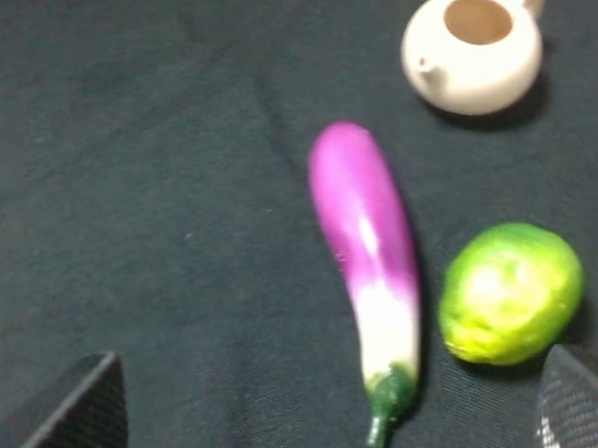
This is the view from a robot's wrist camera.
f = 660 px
Check whether the distance from the camera to the cream teapot exceeds 20 cm.
Answer:
yes
camera to the spot at (336, 285) distance pls
Roughly is fine.
Answer:
about 39 cm
Please estimate how far the spot at (153, 142) lies from the purple eggplant located at (370, 262). Roughly is fine.
Answer:
about 18 cm
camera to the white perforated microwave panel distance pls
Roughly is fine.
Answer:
This image doesn't seem to have a white perforated microwave panel in it.
Seen from the camera, which is farther off, the spot at (237, 190) or the green lime?
Answer:
the spot at (237, 190)
